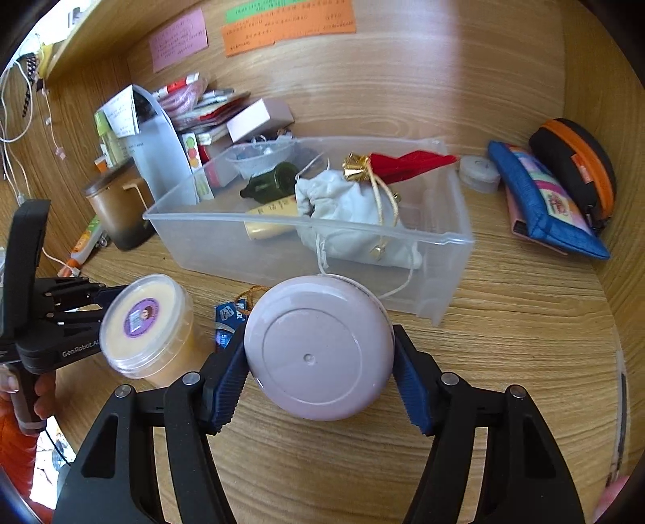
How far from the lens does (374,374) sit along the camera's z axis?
8.0 centimetres

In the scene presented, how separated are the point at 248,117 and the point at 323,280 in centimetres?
30.4

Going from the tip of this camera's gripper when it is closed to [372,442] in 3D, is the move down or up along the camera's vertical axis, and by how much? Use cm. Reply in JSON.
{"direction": "down", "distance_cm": 6.1}

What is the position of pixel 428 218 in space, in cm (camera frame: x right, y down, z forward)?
(11.2, -5.1, 23.3)

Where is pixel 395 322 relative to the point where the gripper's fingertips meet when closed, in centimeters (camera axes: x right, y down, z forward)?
(5.3, 0.2, 3.8)

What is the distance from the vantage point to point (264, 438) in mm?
120

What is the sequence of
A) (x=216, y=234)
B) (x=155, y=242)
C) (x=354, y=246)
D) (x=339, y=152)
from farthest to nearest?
1. (x=155, y=242)
2. (x=339, y=152)
3. (x=216, y=234)
4. (x=354, y=246)

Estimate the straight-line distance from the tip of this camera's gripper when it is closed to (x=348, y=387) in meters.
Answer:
0.05

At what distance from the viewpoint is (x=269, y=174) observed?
0.829ft

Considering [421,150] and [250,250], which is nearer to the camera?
[250,250]

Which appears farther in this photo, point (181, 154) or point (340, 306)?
point (181, 154)

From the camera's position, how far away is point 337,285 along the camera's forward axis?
8.7cm

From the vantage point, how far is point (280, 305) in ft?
0.30

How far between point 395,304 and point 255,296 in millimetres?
111

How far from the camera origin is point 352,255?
0.14 meters

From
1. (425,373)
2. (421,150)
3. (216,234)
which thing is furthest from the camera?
(421,150)

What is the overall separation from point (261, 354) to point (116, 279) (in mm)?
284

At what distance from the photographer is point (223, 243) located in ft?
0.57

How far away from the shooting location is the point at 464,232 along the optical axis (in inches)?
4.24

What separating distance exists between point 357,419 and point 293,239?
114 millimetres

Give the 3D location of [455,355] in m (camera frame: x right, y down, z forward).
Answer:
(0.091, 0.058, 0.140)

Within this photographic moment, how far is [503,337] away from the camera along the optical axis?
0.14m

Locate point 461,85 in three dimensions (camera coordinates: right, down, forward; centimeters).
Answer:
(19.4, -24.7, 22.7)

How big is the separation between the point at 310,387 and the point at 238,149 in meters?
0.30

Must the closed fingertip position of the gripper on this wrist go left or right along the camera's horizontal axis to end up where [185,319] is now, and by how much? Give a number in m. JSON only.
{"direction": "left", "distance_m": 0.073}

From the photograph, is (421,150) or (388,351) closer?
(388,351)

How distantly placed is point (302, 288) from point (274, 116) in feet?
0.97
